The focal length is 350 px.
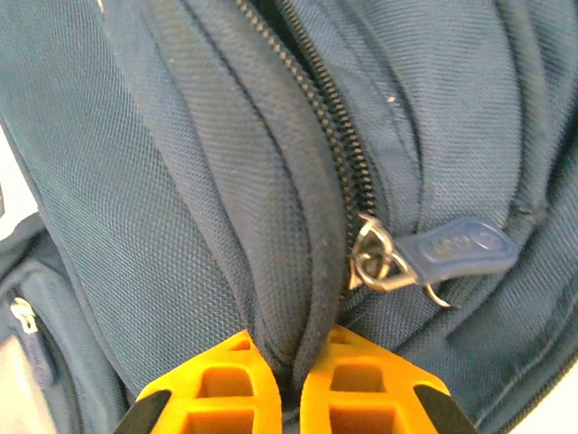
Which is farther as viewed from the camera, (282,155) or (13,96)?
(13,96)

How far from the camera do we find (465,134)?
0.11 m

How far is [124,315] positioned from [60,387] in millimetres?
93

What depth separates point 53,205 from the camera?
0.15 metres

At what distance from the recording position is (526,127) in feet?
0.35

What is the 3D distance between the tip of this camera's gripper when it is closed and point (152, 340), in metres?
0.06

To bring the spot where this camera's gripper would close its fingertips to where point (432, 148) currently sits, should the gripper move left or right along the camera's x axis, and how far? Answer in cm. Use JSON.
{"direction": "right", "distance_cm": 4.3}

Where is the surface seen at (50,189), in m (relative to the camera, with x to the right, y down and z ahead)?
(-0.100, -0.011, 0.148)

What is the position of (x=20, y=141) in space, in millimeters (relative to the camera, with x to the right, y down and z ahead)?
(-116, -32, 153)

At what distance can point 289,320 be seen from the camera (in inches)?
2.98

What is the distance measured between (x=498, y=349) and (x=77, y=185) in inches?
6.67

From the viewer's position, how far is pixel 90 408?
16.8cm

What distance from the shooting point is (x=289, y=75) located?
75 millimetres

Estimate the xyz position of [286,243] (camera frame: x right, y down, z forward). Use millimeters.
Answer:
(0, 6, 75)

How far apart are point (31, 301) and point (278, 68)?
18.7cm

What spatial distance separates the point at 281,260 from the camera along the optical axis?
76 millimetres

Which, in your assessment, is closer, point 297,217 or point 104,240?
point 297,217

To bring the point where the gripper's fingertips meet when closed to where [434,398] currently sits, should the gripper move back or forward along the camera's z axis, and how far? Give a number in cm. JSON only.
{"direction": "back", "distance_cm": 3.6}

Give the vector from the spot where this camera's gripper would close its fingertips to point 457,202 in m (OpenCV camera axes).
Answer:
(0.050, -0.038, 0.009)

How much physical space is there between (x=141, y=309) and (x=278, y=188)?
3.29 inches

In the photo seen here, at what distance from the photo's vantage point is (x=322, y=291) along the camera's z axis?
7.2 centimetres

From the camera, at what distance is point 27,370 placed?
0.638ft

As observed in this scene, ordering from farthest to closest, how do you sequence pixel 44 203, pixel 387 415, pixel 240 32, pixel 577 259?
pixel 44 203, pixel 577 259, pixel 240 32, pixel 387 415

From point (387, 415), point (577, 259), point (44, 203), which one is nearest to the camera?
point (387, 415)

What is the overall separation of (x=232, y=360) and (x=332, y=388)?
0.02 meters

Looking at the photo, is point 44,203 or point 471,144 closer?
point 471,144
